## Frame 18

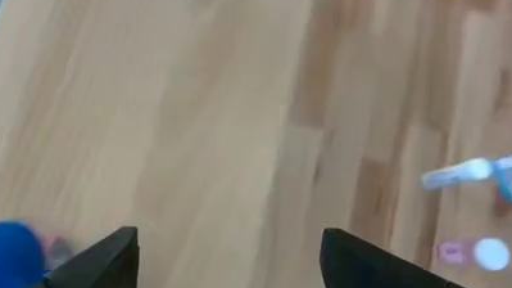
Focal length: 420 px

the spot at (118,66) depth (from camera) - 0.256 m
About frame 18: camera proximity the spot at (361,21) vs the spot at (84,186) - the spot at (84,186)
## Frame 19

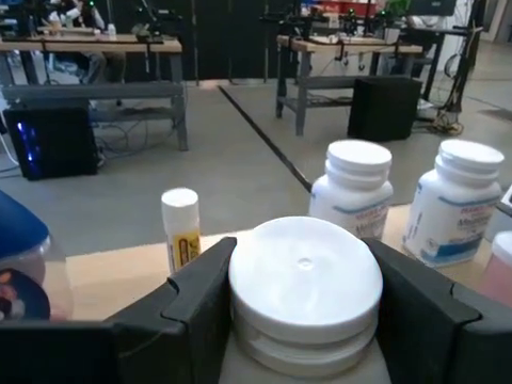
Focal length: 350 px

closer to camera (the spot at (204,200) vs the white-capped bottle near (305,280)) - the white-capped bottle near (305,280)
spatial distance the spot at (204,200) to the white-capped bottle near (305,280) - 2.168 m
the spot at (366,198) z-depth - 0.219 m
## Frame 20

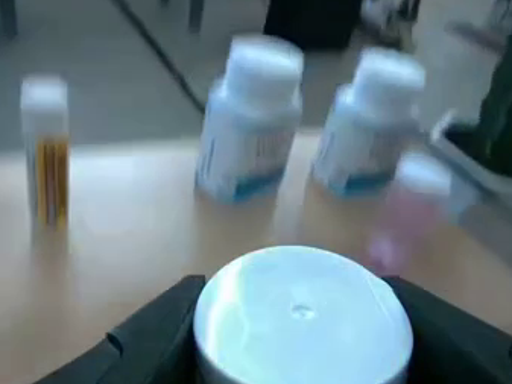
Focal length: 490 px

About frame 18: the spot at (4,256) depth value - 0.143 m
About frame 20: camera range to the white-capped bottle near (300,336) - 0.082 m
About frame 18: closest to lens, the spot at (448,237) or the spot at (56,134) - the spot at (56,134)
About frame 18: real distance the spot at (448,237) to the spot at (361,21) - 0.240 m
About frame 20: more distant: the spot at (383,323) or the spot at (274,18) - the spot at (274,18)
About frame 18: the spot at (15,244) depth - 0.152 m
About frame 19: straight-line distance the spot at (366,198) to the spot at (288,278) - 0.152 m
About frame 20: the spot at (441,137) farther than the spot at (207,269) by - 0.225 m
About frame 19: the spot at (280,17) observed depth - 3.330 m
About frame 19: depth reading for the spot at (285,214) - 2.108 m
